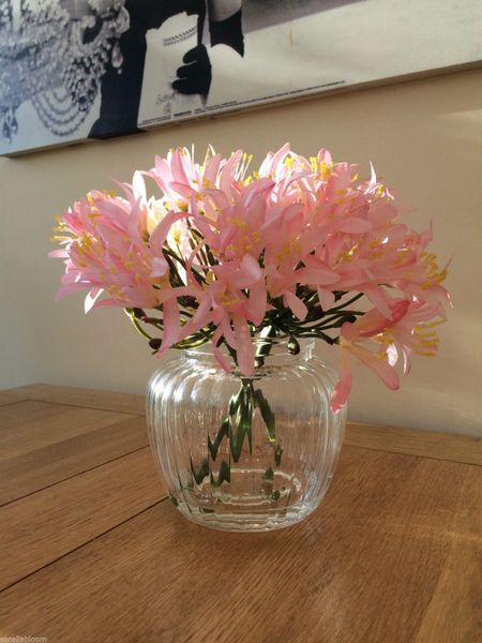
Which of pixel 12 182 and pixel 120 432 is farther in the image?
pixel 12 182

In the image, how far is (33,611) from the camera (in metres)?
0.42

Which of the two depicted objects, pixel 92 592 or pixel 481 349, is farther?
pixel 481 349

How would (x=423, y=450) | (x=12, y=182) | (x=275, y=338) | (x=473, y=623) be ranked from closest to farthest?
(x=473, y=623), (x=275, y=338), (x=423, y=450), (x=12, y=182)

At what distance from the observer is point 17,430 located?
96 cm

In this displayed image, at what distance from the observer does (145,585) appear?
453mm

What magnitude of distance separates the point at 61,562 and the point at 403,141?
31.4 inches

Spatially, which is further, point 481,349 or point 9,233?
point 9,233

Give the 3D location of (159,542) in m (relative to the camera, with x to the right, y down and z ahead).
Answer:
(-0.08, 0.21, 0.53)

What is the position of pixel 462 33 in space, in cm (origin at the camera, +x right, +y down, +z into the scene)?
(33, -43, 85)

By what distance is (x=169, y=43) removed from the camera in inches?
43.6

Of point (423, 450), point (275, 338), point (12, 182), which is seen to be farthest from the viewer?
point (12, 182)

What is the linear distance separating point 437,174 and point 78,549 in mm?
761

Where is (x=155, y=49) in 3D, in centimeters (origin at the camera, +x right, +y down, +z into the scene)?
(-17, -54, 113)

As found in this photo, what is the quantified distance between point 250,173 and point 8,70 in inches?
28.9

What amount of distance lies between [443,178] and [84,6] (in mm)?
872

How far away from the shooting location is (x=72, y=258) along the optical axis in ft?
1.54

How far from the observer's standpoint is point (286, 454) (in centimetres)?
53

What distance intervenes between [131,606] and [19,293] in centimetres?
121

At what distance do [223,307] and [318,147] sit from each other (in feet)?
2.24

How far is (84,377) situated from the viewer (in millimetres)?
1387

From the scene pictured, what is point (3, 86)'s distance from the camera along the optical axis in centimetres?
139

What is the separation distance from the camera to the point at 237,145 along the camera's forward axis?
1096 mm
